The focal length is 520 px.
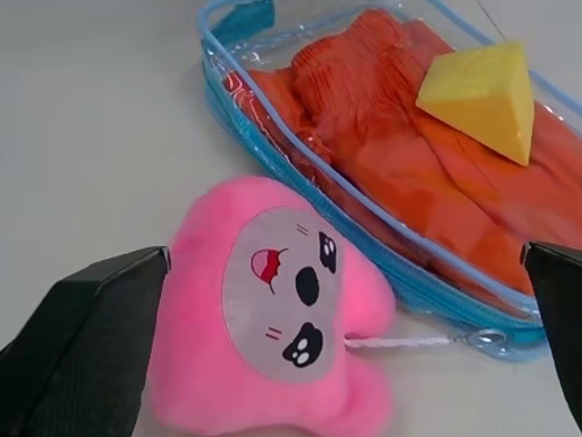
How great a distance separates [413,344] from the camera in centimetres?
21.7

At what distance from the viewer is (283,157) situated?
0.800 feet

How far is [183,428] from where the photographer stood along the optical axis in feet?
0.525

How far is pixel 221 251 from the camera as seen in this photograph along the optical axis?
167 mm

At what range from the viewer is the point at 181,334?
0.154 meters

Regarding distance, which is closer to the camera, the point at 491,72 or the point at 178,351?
the point at 178,351

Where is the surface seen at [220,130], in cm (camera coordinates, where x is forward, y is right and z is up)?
(29.6, -3.9, 5.0)

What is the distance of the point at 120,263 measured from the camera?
8.7 cm

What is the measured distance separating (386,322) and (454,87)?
13.1cm

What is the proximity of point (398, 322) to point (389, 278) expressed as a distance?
0.76 inches

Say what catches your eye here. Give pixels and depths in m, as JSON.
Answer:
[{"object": "pink toy", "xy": [280, 313], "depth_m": 0.163}]

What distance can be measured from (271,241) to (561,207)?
17.2cm

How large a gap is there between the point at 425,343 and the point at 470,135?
11.2cm

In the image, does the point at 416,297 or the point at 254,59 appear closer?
the point at 416,297

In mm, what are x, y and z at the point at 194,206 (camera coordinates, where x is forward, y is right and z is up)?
(192, -35, 5)

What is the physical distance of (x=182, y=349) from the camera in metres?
0.153

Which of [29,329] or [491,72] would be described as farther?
[491,72]

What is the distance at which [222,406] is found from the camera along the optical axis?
0.156 metres
